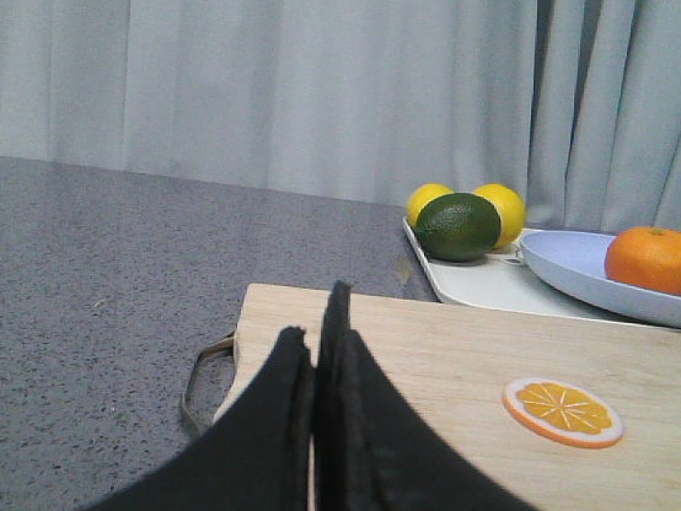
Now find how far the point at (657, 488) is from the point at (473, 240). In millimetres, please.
313
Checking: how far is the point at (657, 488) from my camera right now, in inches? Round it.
11
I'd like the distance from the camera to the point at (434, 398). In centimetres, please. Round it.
31
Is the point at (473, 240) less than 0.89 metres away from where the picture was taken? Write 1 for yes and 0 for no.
1
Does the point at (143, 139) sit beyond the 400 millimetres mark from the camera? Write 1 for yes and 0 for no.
1
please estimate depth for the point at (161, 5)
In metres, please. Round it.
0.70
